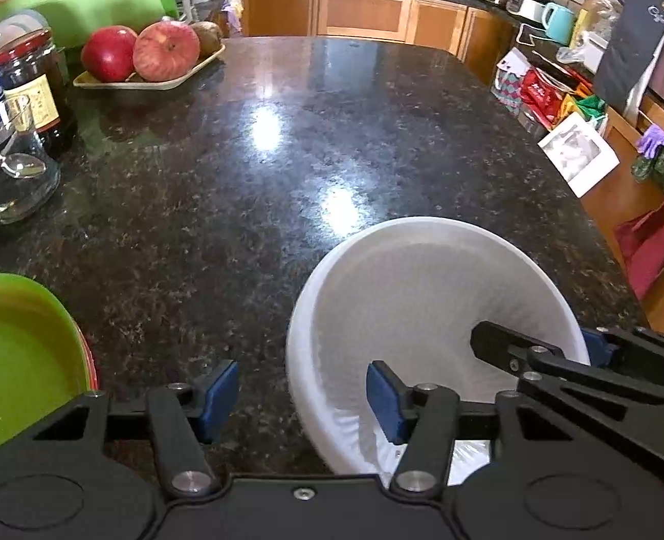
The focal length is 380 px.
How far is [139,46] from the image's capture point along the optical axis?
1.110 ft

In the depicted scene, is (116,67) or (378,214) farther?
(116,67)

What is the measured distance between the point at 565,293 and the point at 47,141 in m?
0.486

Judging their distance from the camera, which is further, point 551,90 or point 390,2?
point 390,2

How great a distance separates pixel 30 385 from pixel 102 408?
0.144 metres

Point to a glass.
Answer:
[10, 182]

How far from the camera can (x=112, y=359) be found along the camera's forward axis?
0.188 metres

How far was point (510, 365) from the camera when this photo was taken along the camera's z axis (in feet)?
0.477

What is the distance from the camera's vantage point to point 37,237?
9.37 inches

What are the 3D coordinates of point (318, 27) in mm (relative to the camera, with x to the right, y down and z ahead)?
(-58, -1576, 2129)

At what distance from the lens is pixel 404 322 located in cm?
17.8

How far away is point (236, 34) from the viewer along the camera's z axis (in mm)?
1601

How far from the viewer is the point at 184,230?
0.253 m

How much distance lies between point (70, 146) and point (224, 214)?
219 millimetres

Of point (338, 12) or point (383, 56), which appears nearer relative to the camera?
point (383, 56)

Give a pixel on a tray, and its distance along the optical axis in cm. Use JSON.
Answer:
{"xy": [149, 82], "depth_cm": 37.9}

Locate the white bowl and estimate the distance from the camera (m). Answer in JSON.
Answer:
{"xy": [415, 284], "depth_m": 0.175}

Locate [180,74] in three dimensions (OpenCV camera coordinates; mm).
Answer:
(-173, -231, 379)

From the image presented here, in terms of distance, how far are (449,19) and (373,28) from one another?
542mm

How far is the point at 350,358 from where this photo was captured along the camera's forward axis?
16.4 cm
